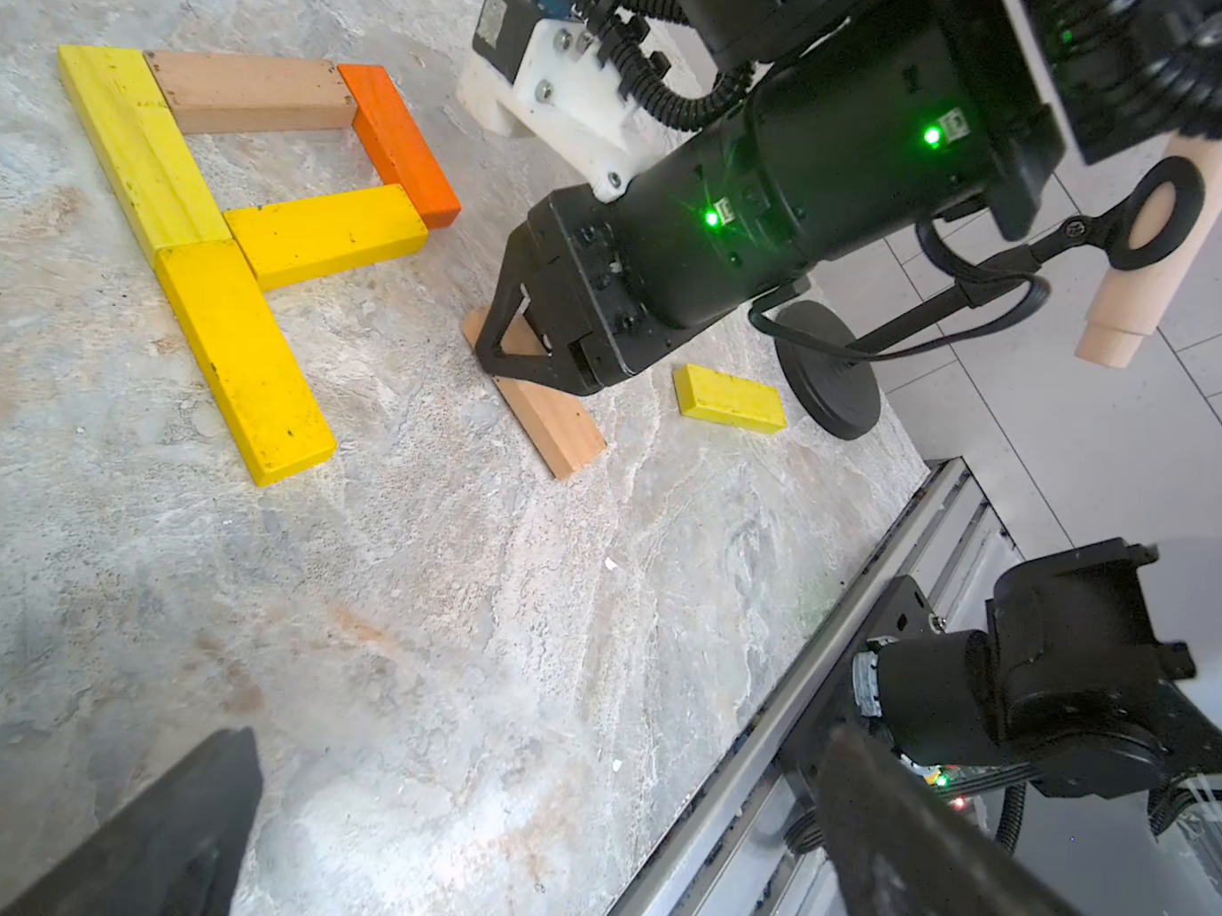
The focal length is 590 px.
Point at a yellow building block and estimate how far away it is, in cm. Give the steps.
Location: (150, 168)
Edges: (91, 47), (187, 244)
Apparent size = √((187 − 91)² + (244 − 47)²) = 219 px
Real size ≈ 8.8 cm
Depth = focal length × real size / apparent size = 590 × 8.8 / 219 = 23.7 cm
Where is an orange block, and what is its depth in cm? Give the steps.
Location: (404, 160)
Edges: (351, 65), (441, 227)
Apparent size = √((441 − 351)² + (227 − 65)²) = 185 px
Real size ≈ 9.3 cm
Depth = focal length × real size / apparent size = 590 × 9.3 / 185 = 29.7 cm
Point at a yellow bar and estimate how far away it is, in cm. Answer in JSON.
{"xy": [730, 400], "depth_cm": 38.4}
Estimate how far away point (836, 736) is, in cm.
9.1
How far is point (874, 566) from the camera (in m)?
0.419
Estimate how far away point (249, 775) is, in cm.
8.9
